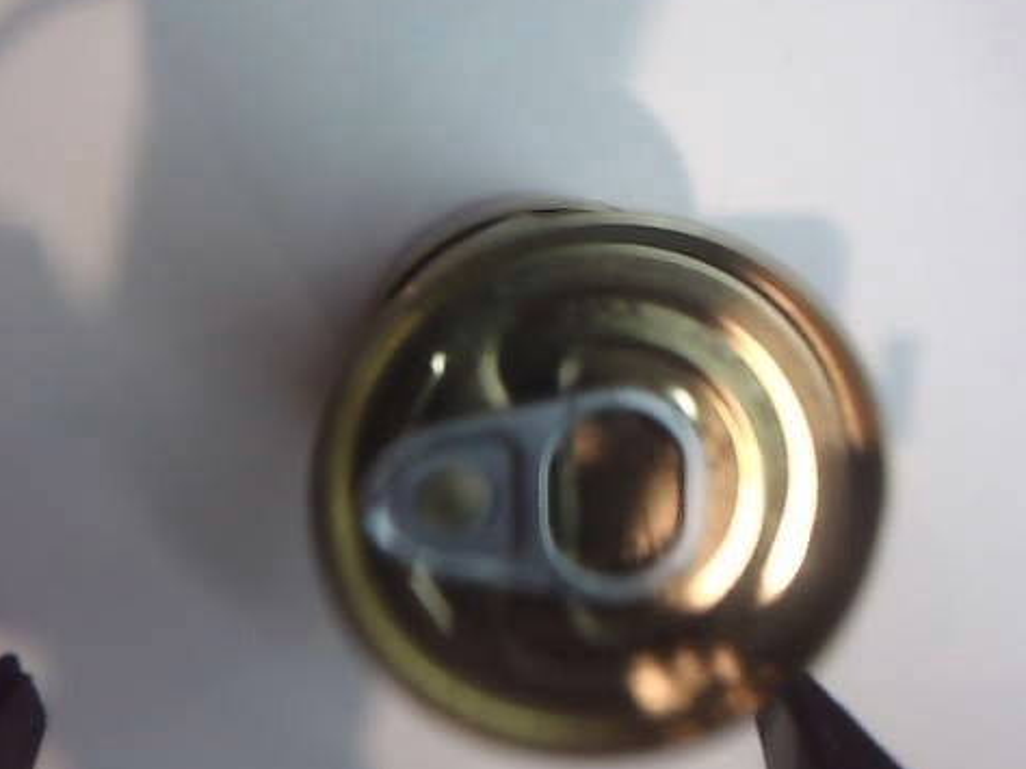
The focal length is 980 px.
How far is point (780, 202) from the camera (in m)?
0.157
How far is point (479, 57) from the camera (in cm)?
15.1
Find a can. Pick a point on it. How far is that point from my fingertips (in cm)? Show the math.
Where the fingertips would meet: at (400, 696), depth ≈ 9.6 cm
Can: at (598, 484), depth ≈ 9.0 cm
Forward = object depth - fingertip depth = 9.0 - 9.6 = -0.6 cm
Right of the fingertips ≈ 1.9 cm
Down from the fingertips ≈ -2.1 cm
Straight-line distance = √(forward² + right² + down²) = √((-0.6)² + 1.9² + (-2.1)²) = 2.9 cm
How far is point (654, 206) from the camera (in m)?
0.157
